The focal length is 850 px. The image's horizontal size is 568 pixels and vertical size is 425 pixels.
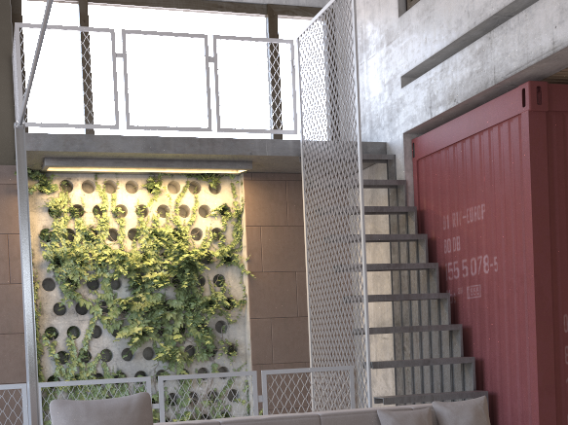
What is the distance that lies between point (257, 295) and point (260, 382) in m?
0.96

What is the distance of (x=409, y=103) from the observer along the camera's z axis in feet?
28.6

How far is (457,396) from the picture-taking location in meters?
7.14

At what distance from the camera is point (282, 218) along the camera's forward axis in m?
9.52

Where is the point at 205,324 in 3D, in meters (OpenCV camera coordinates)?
(-0.86, 1.21, 9.27)

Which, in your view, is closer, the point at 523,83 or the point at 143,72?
the point at 523,83

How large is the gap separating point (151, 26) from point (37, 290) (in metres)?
3.09

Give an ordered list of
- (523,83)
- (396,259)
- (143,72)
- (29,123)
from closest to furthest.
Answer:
(523,83), (29,123), (396,259), (143,72)

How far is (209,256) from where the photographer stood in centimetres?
933

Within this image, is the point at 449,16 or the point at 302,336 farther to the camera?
the point at 302,336

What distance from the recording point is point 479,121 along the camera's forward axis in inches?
304

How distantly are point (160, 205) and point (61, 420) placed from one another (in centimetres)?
507

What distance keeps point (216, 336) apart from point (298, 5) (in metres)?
3.85

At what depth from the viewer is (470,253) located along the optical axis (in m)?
7.80

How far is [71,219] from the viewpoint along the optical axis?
8933 millimetres

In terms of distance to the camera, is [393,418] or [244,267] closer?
[393,418]

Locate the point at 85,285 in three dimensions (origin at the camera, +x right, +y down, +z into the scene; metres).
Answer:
(-2.08, 0.75, 8.87)

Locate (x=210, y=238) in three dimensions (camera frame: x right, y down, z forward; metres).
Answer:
(-0.80, 0.29, 9.38)

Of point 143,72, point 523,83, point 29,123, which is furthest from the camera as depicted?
point 143,72

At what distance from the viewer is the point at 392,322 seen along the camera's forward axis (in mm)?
8926

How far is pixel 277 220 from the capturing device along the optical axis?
9499mm

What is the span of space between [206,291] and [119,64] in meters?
2.56

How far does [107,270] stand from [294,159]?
226cm
